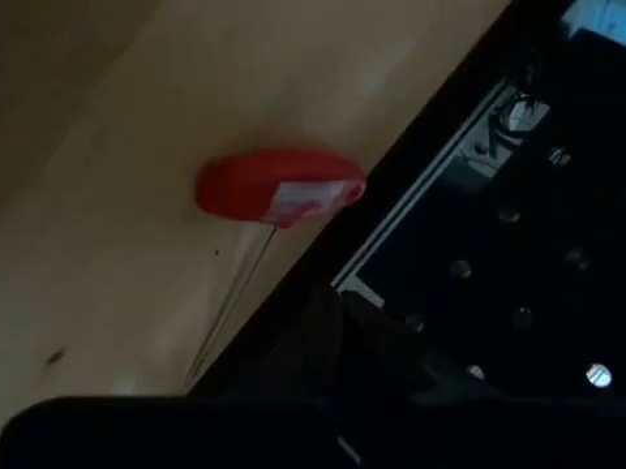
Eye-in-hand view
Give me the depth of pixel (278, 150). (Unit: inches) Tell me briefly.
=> Somewhere near 5.2 inches.
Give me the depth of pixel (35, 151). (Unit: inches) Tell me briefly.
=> Somewhere near 3.2 inches.
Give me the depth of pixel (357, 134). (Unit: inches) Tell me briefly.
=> Somewhere near 6.5 inches.
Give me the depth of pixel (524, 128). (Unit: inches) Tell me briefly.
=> Somewhere near 7.4 inches.
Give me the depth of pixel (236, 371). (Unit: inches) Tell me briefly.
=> Somewhere near 7.7 inches.
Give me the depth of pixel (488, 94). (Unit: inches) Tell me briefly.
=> Somewhere near 7.5 inches.
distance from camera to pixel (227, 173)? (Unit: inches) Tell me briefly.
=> Roughly 4.7 inches.
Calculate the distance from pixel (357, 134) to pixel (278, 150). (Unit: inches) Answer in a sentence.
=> That's roughly 1.8 inches.
